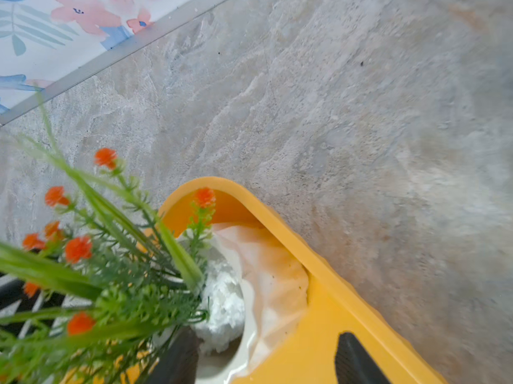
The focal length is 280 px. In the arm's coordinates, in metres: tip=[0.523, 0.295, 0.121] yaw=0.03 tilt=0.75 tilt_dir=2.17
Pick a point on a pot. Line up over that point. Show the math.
Pot: at (263, 283)
Spot straight below the gripper: (342, 291)
Error right in the image ~ -0.028 m
Error up in the image ~ 0.011 m
Image right, in the arm's axes = (cos(yaw), sin(yaw)) = (cos(0.03), sin(0.03)) = (1.000, 0.030)
Image up, in the arm's axes = (-sin(yaw), cos(yaw)) = (-0.030, 1.000)
Move = error right * image right + error up * image up = -0.028 * (1.000, 0.030) + 0.011 * (-0.030, 1.000) = (-0.028, 0.010) m
Goal = tip + move = (0.523, 0.295) + (-0.028, 0.010) = (0.495, 0.305) m
Distance to move = sqrt((-0.028)**2 + 0.010**2) = 0.030 m
Lined up before the move (within 0.02 m)? 0.030 >= 0.02, so no
